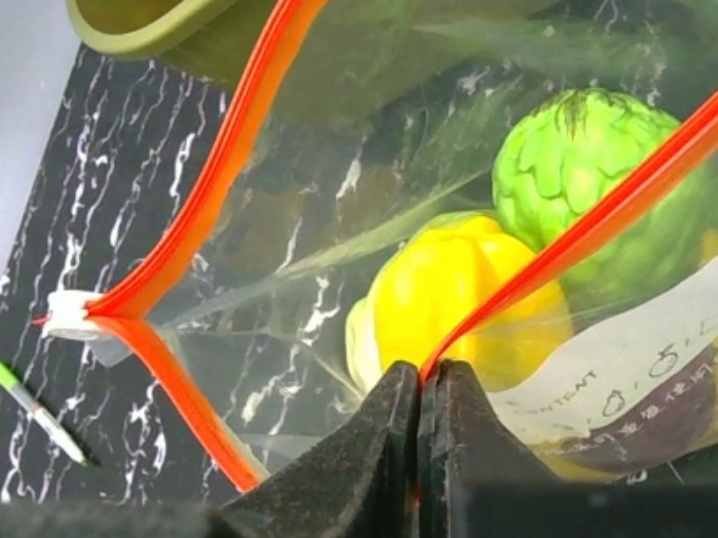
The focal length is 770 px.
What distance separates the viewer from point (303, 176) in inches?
7.94

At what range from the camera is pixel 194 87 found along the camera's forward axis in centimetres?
63.7

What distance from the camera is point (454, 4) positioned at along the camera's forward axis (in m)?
0.199

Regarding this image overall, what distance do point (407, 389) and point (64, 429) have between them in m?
0.557

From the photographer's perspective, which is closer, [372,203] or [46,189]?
[372,203]

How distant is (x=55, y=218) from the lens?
2.343 feet

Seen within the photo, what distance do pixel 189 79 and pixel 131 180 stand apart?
3.74 inches

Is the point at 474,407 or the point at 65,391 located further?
the point at 65,391

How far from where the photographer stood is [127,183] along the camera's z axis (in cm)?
66.0

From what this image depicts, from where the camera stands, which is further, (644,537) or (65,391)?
(65,391)

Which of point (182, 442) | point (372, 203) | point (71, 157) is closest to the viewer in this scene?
point (372, 203)

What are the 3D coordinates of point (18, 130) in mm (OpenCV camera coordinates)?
(-314, -129, 765)

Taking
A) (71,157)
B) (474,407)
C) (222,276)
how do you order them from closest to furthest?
(474,407), (222,276), (71,157)

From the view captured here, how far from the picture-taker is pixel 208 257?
189mm

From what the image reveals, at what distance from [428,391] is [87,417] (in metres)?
0.536

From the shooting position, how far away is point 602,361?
0.513ft

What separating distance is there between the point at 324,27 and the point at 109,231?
50.8 centimetres

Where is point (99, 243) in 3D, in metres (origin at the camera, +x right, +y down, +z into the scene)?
(-0.210, -0.020, 0.662)

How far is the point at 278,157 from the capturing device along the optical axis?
0.195 metres

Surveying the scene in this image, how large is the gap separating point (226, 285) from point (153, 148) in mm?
484

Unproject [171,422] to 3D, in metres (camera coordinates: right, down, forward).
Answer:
(-0.129, 0.108, 0.554)

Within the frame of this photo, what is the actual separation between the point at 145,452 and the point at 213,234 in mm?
414

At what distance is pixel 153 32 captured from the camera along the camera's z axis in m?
0.371
